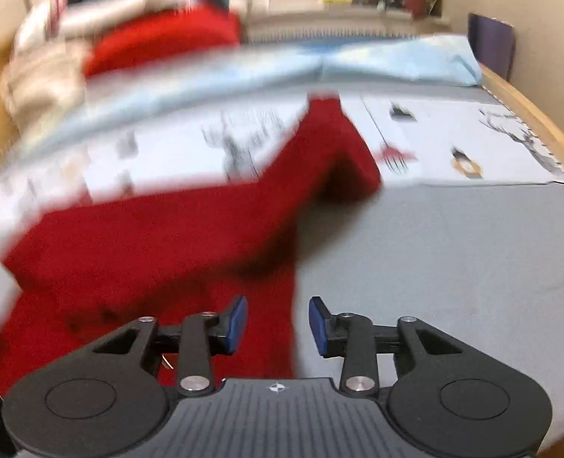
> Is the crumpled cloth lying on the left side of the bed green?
No, it's red.
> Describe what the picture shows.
A black gripper reaches over a bed with a rumpled red cloth lying across a plain grey and patterned white cover.
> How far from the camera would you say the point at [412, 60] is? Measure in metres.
Roughly 0.651 m.
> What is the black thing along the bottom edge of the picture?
A two-fingered gripper
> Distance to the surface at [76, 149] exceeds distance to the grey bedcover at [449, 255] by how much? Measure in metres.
Close to 0.353 m.
